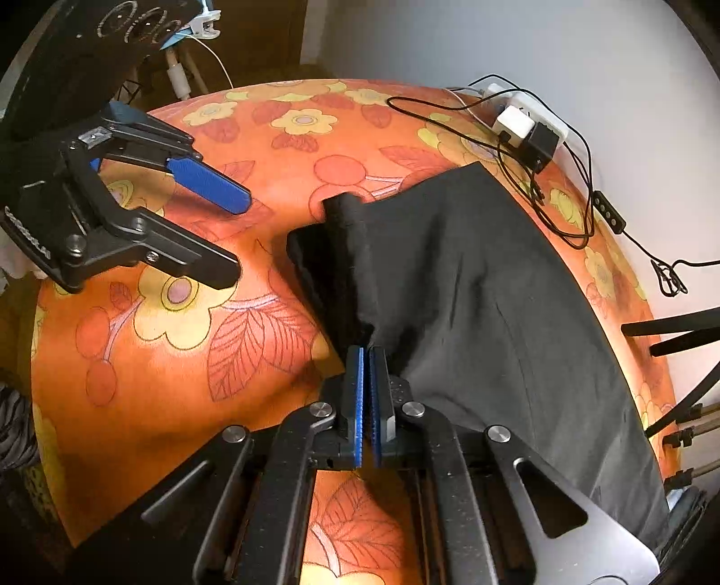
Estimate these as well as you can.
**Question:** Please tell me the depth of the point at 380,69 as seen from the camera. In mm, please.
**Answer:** Around 674 millimetres

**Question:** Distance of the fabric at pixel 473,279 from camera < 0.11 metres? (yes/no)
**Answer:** No

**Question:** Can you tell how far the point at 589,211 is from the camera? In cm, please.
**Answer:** Around 27.1 centimetres

